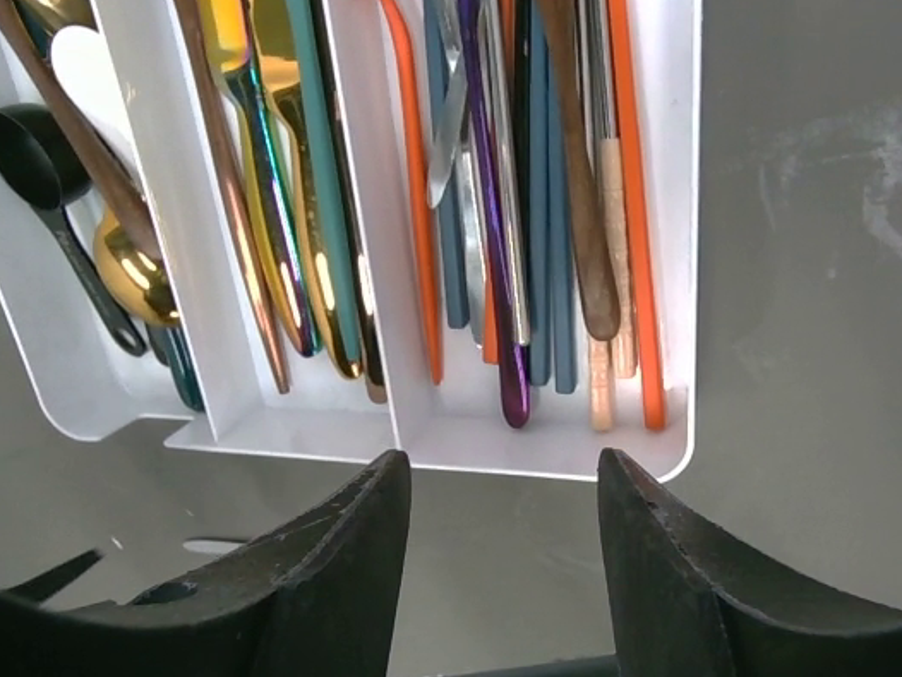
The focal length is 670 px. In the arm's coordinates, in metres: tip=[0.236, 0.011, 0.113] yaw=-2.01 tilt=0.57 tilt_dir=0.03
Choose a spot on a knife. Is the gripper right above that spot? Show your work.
Knife: at (232, 48)
Spot straight below the gripper: (583, 335)
Gap right in the image ≈ -0.125 m
Gap up in the image ≈ 0.093 m
Image right, in the arm's axes = (cos(yaw), sin(yaw)) = (cos(-2.01), sin(-2.01)) = (-0.425, -0.905)
Image up, in the arm's axes = (-sin(yaw), cos(yaw)) = (0.905, -0.425)
Move = gap right · image right + gap up · image up = -0.125 · (-0.425, -0.905) + 0.093 · (0.905, -0.425) = (0.137, 0.074) m
Target = tip + move = (0.236, 0.011) + (0.137, 0.074) = (0.373, 0.085) m
Distance to move = √(0.137² + 0.074²) = 0.156 m
Lined up (within 0.02 m)? 0.156 ≥ 0.02, so no
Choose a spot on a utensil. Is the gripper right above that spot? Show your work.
Utensil: at (33, 158)
Spot straight below the gripper: (583, 335)
Gap right in the image ≈ -0.202 m
Gap up in the image ≈ 0.055 m
Image right, in the arm's axes = (cos(yaw), sin(yaw)) = (cos(-2.01), sin(-2.01)) = (-0.425, -0.905)
Image up, in the arm's axes = (-sin(yaw), cos(yaw)) = (0.905, -0.425)
Move = gap right · image right + gap up · image up = -0.202 · (-0.425, -0.905) + 0.055 · (0.905, -0.425) = (0.136, 0.159) m
Target = tip + move = (0.236, 0.011) + (0.136, 0.159) = (0.372, 0.170) m
Distance to move = √(0.136² + 0.159²) = 0.209 m
Lined up (within 0.02 m)? 0.209 ≥ 0.02, so no
